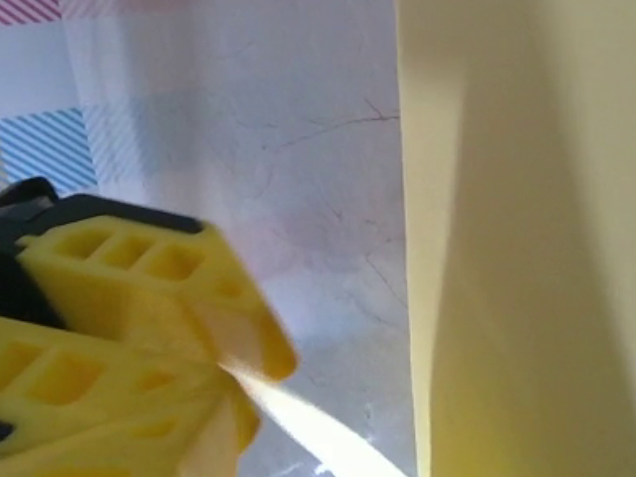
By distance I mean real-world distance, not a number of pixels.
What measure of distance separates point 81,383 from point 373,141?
0.077m

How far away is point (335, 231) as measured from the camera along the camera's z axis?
17.6cm

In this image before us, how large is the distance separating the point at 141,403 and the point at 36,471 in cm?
3.4

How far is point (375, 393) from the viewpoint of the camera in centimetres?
18.0

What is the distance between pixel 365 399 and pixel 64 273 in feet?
0.296

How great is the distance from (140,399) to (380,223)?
0.224ft

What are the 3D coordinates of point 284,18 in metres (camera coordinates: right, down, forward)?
(-0.009, -0.059, 0.169)

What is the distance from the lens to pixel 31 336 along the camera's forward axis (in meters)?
0.123

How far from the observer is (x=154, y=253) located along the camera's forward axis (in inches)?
5.60

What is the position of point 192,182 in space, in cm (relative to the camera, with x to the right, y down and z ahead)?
(-5.8, -2.6, 30.2)

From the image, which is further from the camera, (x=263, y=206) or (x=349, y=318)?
(x=263, y=206)

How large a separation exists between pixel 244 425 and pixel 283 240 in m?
0.106

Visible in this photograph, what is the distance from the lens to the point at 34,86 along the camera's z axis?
2.146 feet

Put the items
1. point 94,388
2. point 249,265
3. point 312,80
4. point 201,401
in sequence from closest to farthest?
1. point 201,401
2. point 94,388
3. point 312,80
4. point 249,265

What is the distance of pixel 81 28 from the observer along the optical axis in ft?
1.585

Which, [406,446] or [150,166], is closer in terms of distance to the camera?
[406,446]

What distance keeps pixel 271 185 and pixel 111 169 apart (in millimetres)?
347

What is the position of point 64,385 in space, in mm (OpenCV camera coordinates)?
(-44, 25, 117)

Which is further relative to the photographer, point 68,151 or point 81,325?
point 68,151

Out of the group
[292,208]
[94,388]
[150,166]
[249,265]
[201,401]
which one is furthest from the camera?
[150,166]

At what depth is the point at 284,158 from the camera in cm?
19.4

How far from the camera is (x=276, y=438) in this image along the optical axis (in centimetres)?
28.5

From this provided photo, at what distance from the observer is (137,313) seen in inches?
5.51
